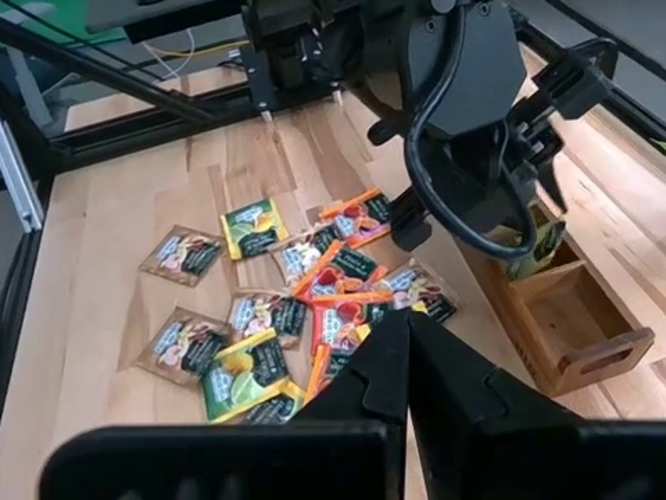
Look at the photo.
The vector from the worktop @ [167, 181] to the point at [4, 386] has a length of 28.6 cm.
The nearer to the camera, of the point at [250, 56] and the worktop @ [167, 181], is the worktop @ [167, 181].
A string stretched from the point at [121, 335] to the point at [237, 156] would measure 27.3 cm.
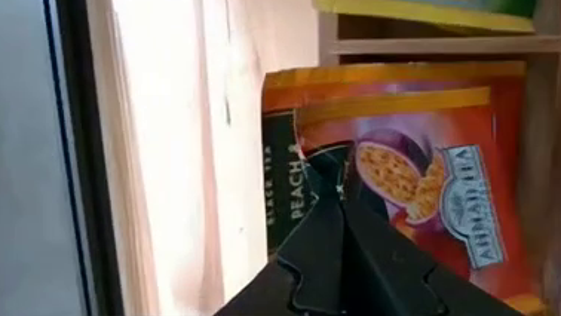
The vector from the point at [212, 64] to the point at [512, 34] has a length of 14.8 cm.
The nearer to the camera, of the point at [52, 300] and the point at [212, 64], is the point at [212, 64].
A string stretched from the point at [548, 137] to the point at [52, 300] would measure 239.8 cm.
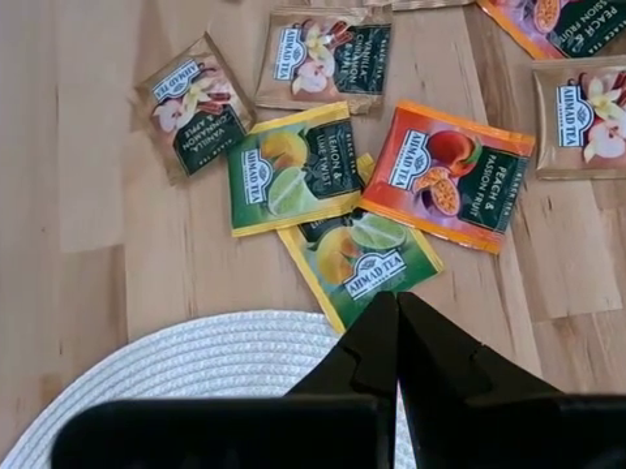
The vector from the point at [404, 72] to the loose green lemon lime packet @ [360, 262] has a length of 11.2 cm.
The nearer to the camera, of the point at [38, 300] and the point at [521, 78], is the point at [521, 78].
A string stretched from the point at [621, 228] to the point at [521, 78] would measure 9.5 cm.
